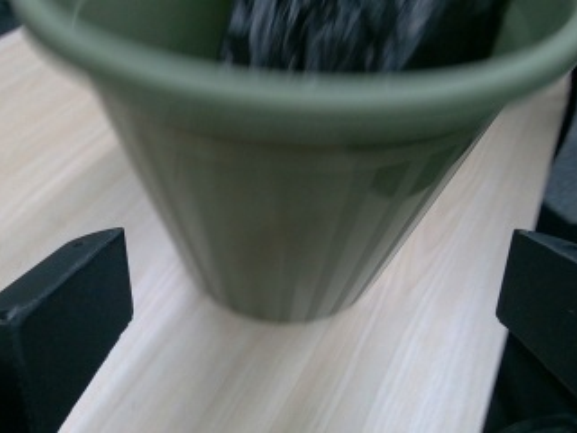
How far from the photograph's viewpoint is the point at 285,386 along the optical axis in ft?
0.780

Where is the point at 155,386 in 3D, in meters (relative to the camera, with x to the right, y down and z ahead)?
(-0.080, 0.103, 0.234)

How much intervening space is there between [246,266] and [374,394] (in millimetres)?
121

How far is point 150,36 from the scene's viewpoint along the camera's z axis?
220 mm

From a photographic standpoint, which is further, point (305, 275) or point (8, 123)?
point (8, 123)

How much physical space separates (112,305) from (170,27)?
0.204 meters

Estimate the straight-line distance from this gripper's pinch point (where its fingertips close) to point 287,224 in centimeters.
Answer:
4.0

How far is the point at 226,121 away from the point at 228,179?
0.031 m

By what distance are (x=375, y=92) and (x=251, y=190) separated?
53 mm

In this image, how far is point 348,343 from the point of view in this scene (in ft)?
0.837

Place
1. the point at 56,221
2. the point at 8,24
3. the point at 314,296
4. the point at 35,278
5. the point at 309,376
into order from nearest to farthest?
1. the point at 35,278
2. the point at 314,296
3. the point at 309,376
4. the point at 56,221
5. the point at 8,24

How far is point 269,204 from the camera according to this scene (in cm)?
14.2

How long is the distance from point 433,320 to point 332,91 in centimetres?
21.3

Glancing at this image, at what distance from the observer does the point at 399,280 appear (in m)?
0.284

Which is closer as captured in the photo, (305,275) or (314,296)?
(305,275)

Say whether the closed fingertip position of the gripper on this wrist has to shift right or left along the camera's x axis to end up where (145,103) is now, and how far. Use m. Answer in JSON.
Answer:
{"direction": "left", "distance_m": 0.047}

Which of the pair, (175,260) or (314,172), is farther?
(175,260)

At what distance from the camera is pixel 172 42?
0.234 m

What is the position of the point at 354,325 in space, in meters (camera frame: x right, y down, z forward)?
(0.044, 0.073, 0.262)

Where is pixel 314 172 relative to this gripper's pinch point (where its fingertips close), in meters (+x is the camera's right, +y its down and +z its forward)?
(0.001, -0.021, 0.010)

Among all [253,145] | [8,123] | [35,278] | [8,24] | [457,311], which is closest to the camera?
[35,278]

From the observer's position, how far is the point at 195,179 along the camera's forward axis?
0.452 ft

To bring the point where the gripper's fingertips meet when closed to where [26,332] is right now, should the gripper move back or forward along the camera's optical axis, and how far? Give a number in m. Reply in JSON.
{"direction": "back", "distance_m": 0.059}

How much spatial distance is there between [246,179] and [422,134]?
0.186 feet

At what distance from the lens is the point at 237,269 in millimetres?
197

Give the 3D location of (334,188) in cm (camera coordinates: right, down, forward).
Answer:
(1.5, -0.9, 13.2)

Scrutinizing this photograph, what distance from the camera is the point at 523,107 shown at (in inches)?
16.15
